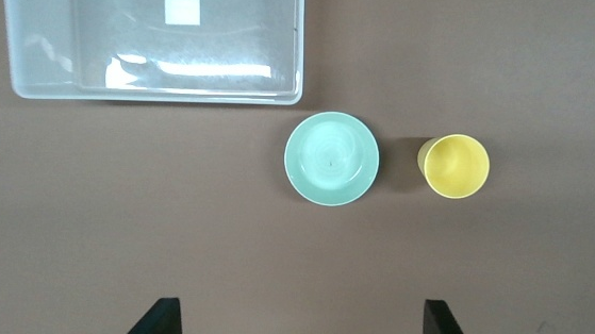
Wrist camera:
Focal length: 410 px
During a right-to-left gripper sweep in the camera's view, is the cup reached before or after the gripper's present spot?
before
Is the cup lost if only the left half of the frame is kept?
yes
